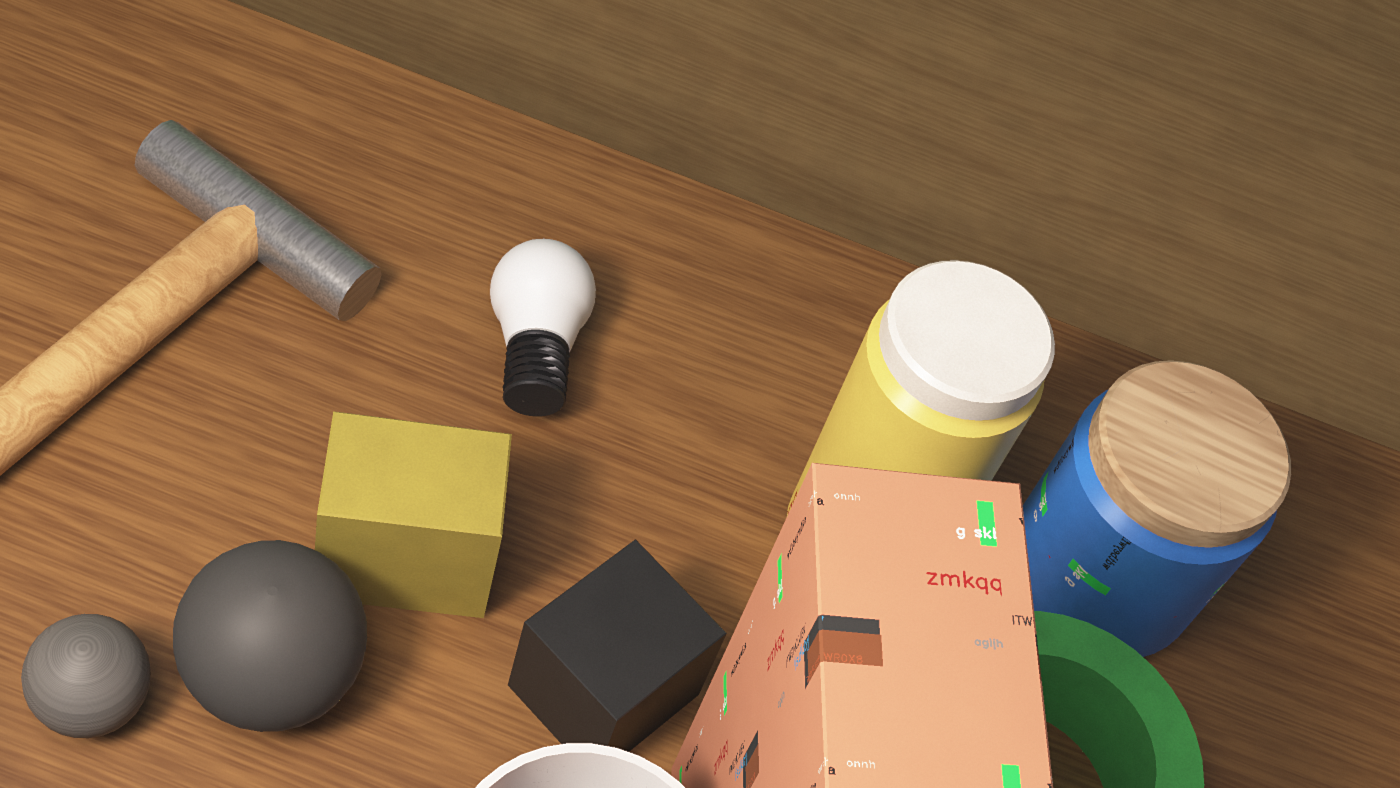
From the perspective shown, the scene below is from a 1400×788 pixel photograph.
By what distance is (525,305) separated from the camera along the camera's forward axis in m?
0.789

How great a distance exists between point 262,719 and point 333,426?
107 mm

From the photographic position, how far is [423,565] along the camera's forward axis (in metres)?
0.715

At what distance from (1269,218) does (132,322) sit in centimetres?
146.6

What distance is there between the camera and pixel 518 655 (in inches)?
28.05

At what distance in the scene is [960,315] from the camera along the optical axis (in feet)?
2.236

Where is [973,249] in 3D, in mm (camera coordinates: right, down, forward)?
(262, -138, 1888)

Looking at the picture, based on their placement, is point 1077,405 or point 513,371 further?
point 1077,405

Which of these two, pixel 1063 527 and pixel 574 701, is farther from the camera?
pixel 1063 527

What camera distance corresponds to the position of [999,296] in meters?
0.690

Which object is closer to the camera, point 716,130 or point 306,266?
point 306,266

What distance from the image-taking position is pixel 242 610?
2.170 feet

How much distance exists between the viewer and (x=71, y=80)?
2.797ft

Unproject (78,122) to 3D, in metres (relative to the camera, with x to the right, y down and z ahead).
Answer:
(-0.265, -0.116, 0.841)

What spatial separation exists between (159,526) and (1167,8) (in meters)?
1.627

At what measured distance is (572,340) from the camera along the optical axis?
79.7 cm

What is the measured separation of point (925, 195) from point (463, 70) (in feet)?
1.512
